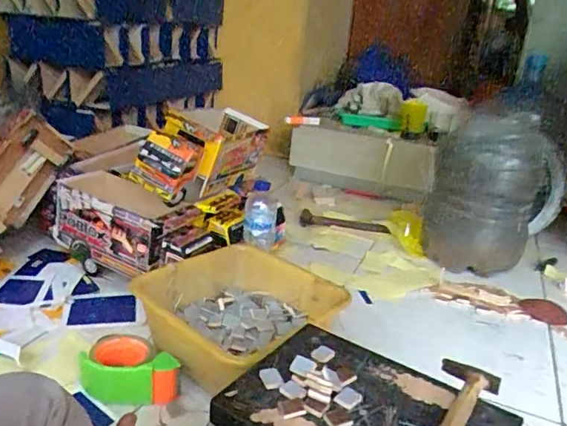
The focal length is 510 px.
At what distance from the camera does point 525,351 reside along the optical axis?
0.941m

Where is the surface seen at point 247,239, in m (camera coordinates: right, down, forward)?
(-0.071, 0.052, 1.014)

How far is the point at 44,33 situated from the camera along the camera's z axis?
1461 millimetres

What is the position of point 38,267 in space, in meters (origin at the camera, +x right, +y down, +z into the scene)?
(-0.511, 0.114, 1.045)

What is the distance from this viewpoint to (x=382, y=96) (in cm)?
167.3

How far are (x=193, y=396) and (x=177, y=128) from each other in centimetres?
48.4

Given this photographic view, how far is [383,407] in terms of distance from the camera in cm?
57.3

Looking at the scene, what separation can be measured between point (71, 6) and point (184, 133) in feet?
2.200

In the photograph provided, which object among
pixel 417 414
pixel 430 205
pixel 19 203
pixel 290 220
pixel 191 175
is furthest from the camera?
pixel 290 220

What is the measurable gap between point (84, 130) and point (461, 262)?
1.060m

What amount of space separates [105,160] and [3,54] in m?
0.589

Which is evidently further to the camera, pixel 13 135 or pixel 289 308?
pixel 13 135

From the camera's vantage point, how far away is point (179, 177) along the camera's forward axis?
93.0cm

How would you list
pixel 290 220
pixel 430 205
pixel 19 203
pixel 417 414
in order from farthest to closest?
pixel 290 220
pixel 430 205
pixel 19 203
pixel 417 414

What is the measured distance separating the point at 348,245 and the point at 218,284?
48.1 cm

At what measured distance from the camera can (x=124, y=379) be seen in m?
0.704

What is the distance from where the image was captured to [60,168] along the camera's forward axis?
1.116m

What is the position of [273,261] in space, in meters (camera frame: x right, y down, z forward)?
(-0.019, 0.085, 0.902)

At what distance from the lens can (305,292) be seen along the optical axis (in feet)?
2.815

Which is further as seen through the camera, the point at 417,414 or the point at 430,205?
the point at 430,205

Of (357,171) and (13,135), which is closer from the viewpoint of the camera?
(13,135)

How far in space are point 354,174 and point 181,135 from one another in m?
0.846

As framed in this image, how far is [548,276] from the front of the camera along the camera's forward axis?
50.26 inches
